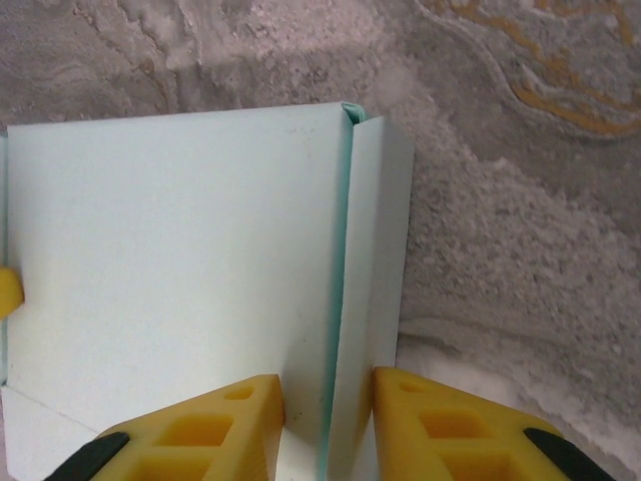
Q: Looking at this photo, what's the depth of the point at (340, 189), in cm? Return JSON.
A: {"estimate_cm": 8.6}
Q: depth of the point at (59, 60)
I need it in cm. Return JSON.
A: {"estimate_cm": 19.9}
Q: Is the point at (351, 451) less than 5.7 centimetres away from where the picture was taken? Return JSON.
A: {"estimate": false}
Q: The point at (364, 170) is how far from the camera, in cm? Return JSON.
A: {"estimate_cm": 8.5}
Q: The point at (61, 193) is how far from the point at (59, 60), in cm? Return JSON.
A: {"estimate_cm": 11.1}
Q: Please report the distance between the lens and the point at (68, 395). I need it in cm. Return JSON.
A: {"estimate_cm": 13.8}
